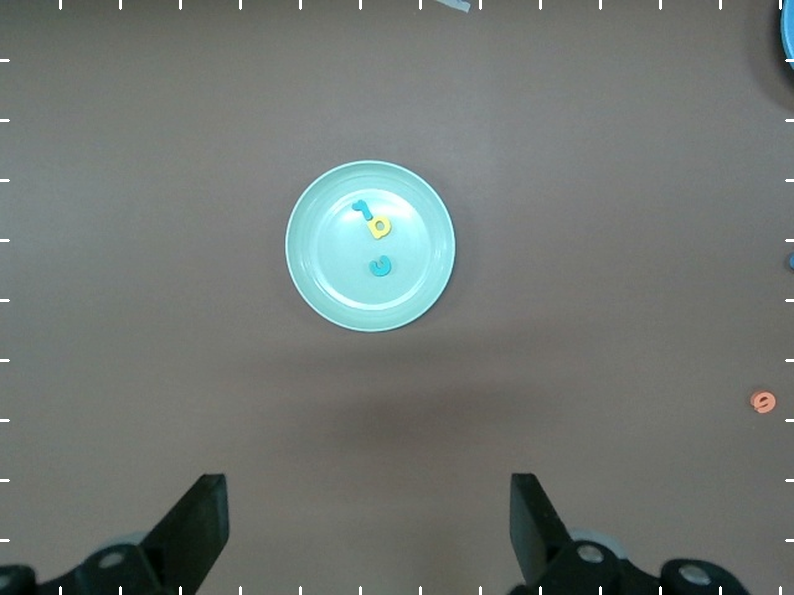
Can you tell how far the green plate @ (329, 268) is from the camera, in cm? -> Maybe 58.0 cm.
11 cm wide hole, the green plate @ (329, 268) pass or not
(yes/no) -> no
